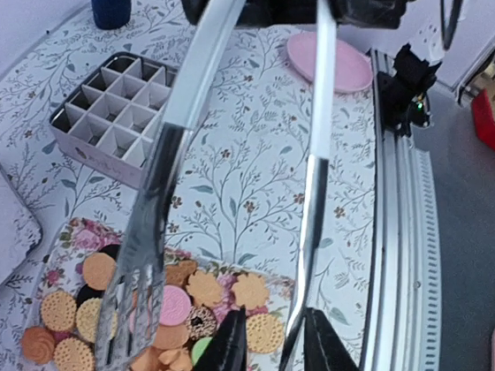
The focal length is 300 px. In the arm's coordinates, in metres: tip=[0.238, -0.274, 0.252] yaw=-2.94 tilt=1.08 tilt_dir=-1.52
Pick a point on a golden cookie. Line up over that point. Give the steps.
Golden cookie: at (250, 290)
Going straight down, the gripper lands at: (215, 341)
Gap right in the image ≈ 0.035 m
Gap up in the image ≈ 0.060 m
Image right, in the arm's axes = (cos(yaw), sin(yaw)) = (cos(-2.94), sin(-2.94)) = (-0.980, -0.200)
Image up, in the arm's axes = (-sin(yaw), cos(yaw)) = (0.200, -0.980)
Move = gap right · image right + gap up · image up = 0.035 · (-0.980, -0.200) + 0.060 · (0.200, -0.980) = (-0.022, -0.066) m
New position = tip + move = (0.238, -0.274) + (-0.022, -0.066) = (0.216, -0.340) m
Length of the move = √((-0.022)² + (-0.066)²) = 0.070 m
Lined up already (within 0.02 m)? 0.070 ≥ 0.02, so no
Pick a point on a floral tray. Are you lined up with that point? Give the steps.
Floral tray: at (83, 237)
Going straight down, the gripper lands at: (215, 341)
Gap right in the image ≈ -0.171 m
Gap up in the image ≈ 0.096 m
Image right, in the arm's axes = (cos(yaw), sin(yaw)) = (cos(-2.94), sin(-2.94)) = (-0.980, -0.200)
Image up, in the arm's axes = (-sin(yaw), cos(yaw)) = (0.200, -0.980)
Move = gap right · image right + gap up · image up = -0.171 · (-0.980, -0.200) + 0.096 · (0.200, -0.980) = (0.187, -0.060) m
New position = tip + move = (0.238, -0.274) + (0.187, -0.060) = (0.425, -0.334) m
Length of the move = √(0.187² + (-0.060)²) = 0.196 m
Lined up (within 0.02 m)? 0.196 ≥ 0.02, so no
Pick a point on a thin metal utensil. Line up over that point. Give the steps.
Thin metal utensil: at (148, 212)
Going straight down, the gripper lands at: (215, 341)
Gap right in the image ≈ -0.047 m
Gap up in the image ≈ 0.031 m
Image right, in the arm's axes = (cos(yaw), sin(yaw)) = (cos(-2.94), sin(-2.94)) = (-0.980, -0.200)
Image up, in the arm's axes = (-sin(yaw), cos(yaw)) = (0.200, -0.980)
Move = gap right · image right + gap up · image up = -0.047 · (-0.980, -0.200) + 0.031 · (0.200, -0.980) = (0.052, -0.021) m
New position = tip + move = (0.238, -0.274) + (0.052, -0.021) = (0.290, -0.295) m
Length of the move = √(0.052² + (-0.021)²) = 0.056 m
Lined up already (within 0.02 m)? 0.056 ≥ 0.02, so no
